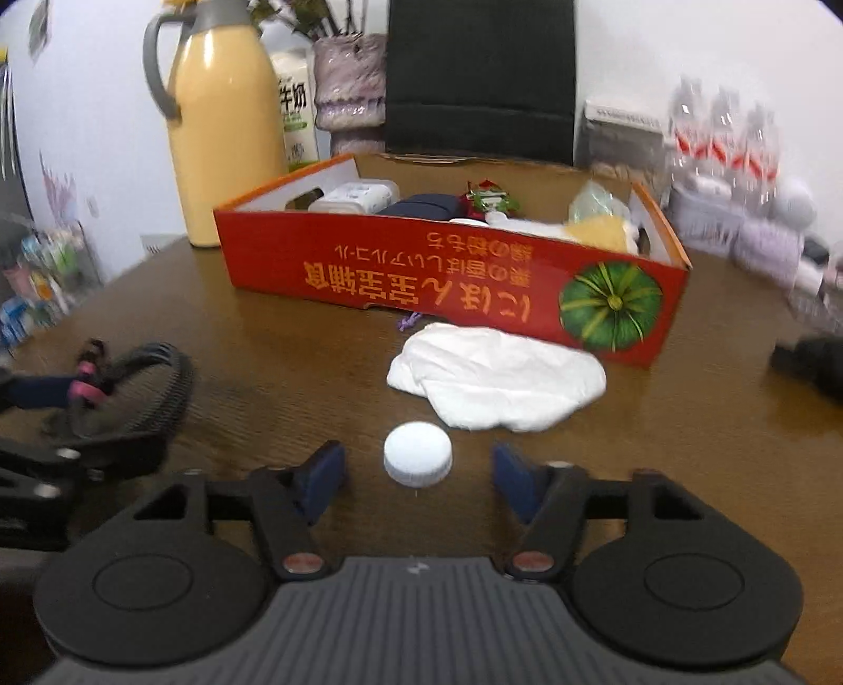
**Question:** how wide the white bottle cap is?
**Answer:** ~29mm.

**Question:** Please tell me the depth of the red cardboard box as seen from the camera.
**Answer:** ~235mm.

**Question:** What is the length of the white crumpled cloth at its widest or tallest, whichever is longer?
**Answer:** ~107mm.

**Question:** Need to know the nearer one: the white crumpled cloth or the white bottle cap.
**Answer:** The white bottle cap.

